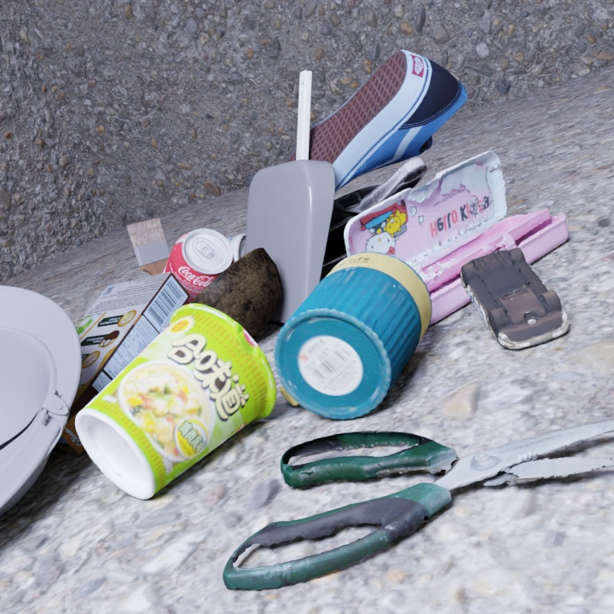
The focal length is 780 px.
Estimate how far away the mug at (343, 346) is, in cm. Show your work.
Opposite edges: (399, 258), (303, 407)
True size: about 12.3 cm
Size in the image = sqrt((399 - 303)^2 + (407 - 258)^2) = 177 px
Depth = focal length * true size / size in the image = 780 * 12.3 / 177 = 54.2 cm
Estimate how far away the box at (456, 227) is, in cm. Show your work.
Opposite edges: (349, 255), (500, 160)
True size: about 15.5 cm
Size in the image = sqrt((500 - 349)^2 + (255 - 160)^2) = 178 px
Depth = focal length * true size / size in the image = 780 * 15.5 / 178 = 67.9 cm
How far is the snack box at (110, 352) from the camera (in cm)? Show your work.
Opposite edges: (172, 276), (60, 440)
True size: about 18.0 cm
Size in the image = sqrt((172 - 60)^2 + (440 - 276)^2) = 199 px
Depth = focal length * true size / size in the image = 780 * 18.0 / 199 = 70.6 cm
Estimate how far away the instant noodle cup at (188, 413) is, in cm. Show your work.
Opposite edges: (107, 478), (250, 335)
True size: about 13.5 cm
Size in the image = sqrt((250 - 107)^2 + (478 - 335)^2) = 202 px
Depth = focal length * true size / size in the image = 780 * 13.5 / 202 = 52.1 cm
